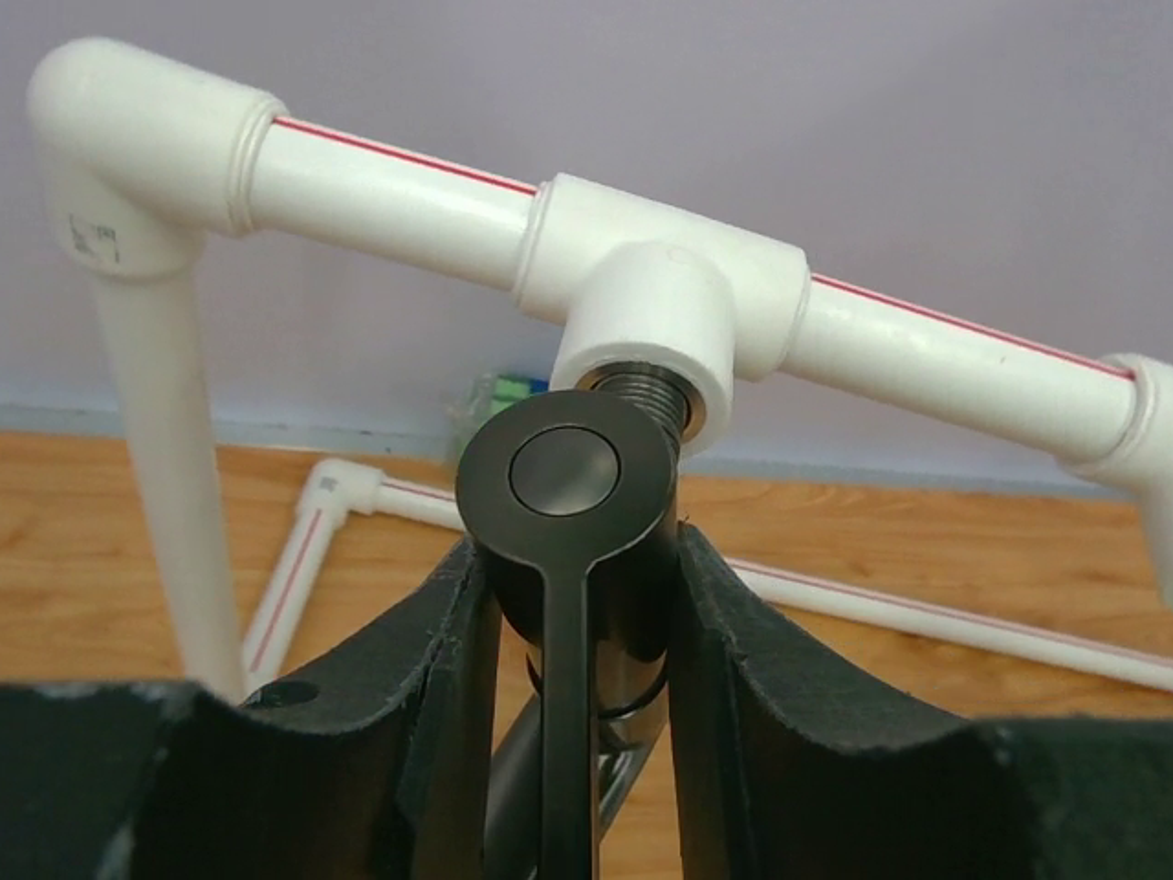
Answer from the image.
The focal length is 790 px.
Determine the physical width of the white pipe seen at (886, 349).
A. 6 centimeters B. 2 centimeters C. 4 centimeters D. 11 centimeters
B

